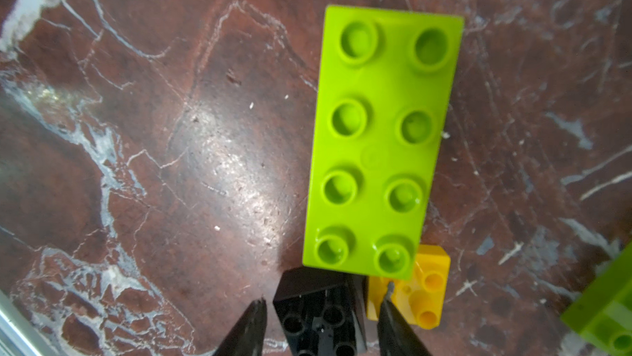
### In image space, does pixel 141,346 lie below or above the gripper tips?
below

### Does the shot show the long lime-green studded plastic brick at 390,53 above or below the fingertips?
above

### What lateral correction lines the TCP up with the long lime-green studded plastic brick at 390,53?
right 1.6 centimetres

